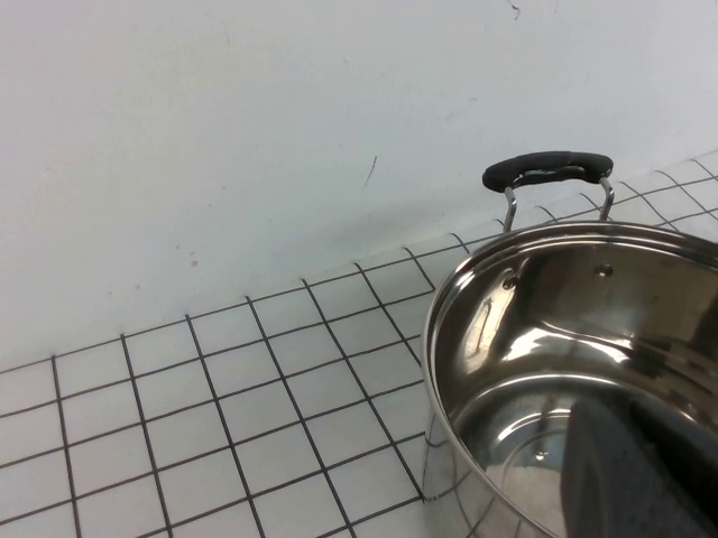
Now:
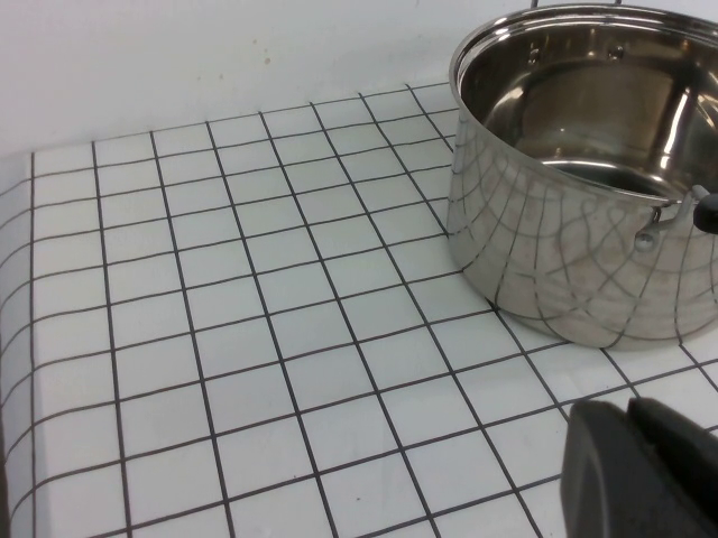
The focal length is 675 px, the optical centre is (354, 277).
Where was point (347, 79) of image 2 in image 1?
[289, 264]
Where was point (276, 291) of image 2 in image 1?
out of view
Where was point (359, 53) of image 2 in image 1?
[302, 238]
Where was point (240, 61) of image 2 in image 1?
[162, 265]
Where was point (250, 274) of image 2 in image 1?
out of view
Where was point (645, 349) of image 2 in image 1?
out of view
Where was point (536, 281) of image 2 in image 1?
out of view
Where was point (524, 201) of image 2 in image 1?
out of view
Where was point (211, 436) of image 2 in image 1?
out of view
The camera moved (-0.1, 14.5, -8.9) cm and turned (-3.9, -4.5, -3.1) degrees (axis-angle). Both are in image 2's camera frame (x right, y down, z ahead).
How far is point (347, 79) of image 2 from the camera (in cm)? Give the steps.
In image 1: (289, 264)
Lens distortion: small
With the camera's turn undone = (289, 264) rotated by (3.9, 4.5, 3.1) degrees = (344, 216)
Parallax in y = 216 - 79 = 137 px
Pixels from centre = 216 - 277 = -61 px
Depth = (focal length * move down - pixels from centre * move ahead) / parallax = (675 * 14.5 - (-61) * (-8.9)) / 137 = (9787.5 - 542.9) / 137 = 9244.6 / 137 = 67.5 cm
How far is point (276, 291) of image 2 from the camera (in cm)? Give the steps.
In image 1: out of view, so can't triangulate
Estimated depth ≈ 47.1 cm
